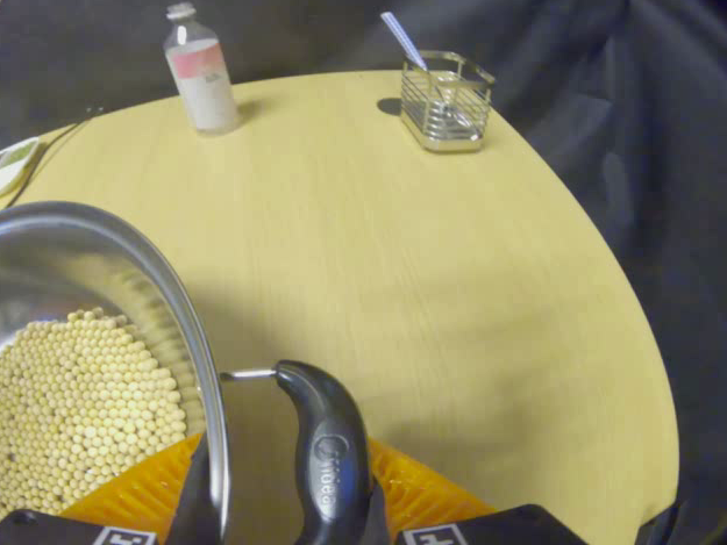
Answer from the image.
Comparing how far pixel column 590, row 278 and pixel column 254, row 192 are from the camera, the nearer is pixel column 590, row 278.
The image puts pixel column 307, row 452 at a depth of 9.7 cm.
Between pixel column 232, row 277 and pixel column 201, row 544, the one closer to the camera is pixel column 201, row 544.
